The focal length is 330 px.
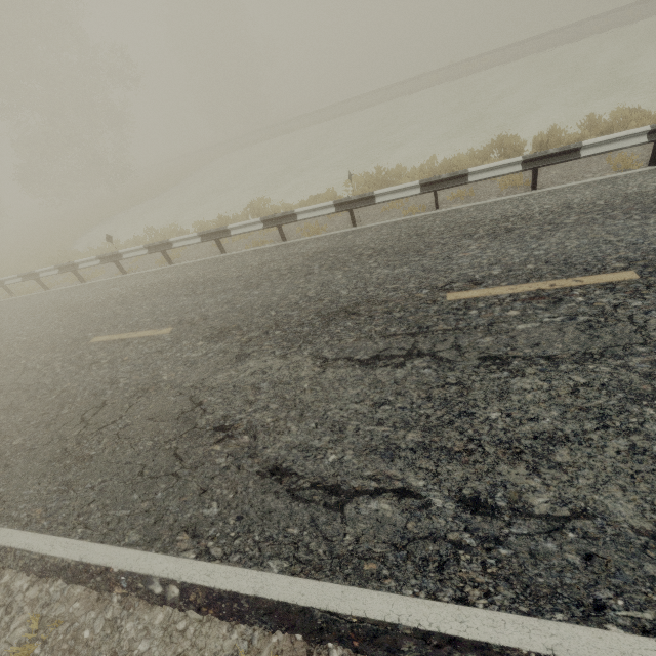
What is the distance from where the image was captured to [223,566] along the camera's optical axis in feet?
9.69

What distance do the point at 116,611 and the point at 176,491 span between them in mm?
1051

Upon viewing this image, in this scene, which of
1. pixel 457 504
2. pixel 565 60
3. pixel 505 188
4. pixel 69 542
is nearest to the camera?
pixel 457 504

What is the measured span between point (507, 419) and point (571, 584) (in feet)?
4.18

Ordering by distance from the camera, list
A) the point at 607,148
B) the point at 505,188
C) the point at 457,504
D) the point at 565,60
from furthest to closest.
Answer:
1. the point at 565,60
2. the point at 505,188
3. the point at 607,148
4. the point at 457,504

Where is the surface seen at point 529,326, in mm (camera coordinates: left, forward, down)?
(-2414, 3932, -18)

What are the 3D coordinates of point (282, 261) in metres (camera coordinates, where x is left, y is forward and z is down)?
(1.07, 7.69, -1.55)

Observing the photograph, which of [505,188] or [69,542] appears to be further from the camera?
[505,188]

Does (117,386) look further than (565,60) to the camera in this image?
No

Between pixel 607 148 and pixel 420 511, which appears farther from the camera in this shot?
pixel 607 148

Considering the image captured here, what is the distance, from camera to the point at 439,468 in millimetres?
3010

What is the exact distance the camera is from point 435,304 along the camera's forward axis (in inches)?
187

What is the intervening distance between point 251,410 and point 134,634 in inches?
87.8

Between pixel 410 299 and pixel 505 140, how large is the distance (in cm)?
669

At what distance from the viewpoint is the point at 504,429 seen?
122 inches

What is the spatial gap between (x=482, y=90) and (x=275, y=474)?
98.9ft

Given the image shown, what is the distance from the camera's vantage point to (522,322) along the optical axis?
13.2ft

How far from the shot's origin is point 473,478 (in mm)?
2867

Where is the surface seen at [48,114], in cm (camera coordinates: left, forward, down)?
(1960, 2302, -1500)

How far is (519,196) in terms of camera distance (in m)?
6.93

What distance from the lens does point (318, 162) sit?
65.2 ft

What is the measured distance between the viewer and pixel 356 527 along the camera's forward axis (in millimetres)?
2859
